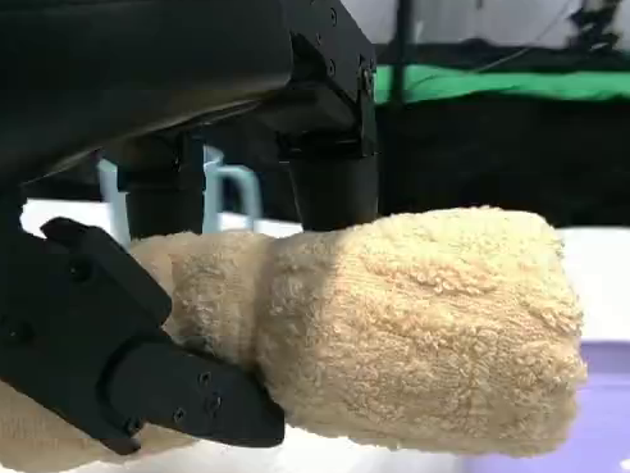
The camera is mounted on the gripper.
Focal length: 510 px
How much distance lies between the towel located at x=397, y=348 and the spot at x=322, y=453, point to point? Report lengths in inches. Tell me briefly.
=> Looks like 6.0 in.
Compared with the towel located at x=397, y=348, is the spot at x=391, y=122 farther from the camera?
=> Yes.
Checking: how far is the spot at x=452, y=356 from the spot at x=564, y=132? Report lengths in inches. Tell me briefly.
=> Close to 27.9 in.
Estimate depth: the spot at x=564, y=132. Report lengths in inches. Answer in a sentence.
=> The depth is 28.2 in.
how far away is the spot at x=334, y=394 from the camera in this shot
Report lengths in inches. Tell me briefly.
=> Approximately 4.4 in.
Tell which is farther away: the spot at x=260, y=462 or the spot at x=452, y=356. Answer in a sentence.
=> The spot at x=260, y=462 is the farther one.
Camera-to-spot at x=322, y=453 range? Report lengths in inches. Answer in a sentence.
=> That's 9.4 in.
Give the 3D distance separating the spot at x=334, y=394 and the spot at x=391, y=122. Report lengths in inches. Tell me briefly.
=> roughly 27.1 in
